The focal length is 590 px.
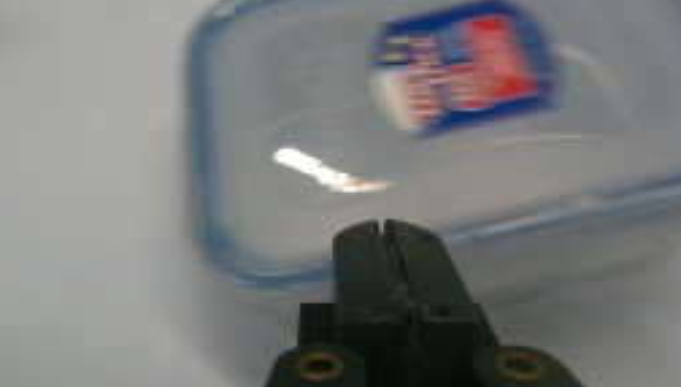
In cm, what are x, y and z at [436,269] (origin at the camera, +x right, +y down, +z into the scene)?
(1.5, 1.2, 9.2)

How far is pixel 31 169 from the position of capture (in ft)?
0.696

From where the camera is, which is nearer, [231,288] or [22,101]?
[231,288]

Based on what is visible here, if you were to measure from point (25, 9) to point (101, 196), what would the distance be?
0.384 ft

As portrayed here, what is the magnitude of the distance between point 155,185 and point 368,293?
13.3cm

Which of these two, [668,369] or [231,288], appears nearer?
[668,369]

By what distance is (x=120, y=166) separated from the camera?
0.206m

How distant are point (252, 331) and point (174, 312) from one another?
0.085ft

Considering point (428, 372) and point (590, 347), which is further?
point (590, 347)

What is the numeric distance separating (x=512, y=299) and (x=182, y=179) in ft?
0.369

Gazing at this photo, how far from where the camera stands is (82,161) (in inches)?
8.28

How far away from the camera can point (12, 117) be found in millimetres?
228

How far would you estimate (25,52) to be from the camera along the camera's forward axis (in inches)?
9.72

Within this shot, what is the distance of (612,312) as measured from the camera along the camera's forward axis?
15.2cm

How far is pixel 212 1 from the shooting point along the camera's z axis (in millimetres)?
244

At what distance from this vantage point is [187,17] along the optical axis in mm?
241

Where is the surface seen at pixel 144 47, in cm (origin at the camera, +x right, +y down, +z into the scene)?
(-7.8, -5.7, 23.6)
